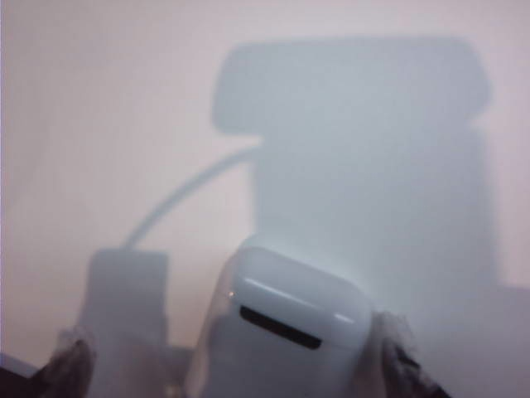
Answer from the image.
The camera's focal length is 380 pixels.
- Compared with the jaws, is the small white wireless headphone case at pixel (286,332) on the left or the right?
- Aligning the TCP with the small white wireless headphone case requires a shift to the right.
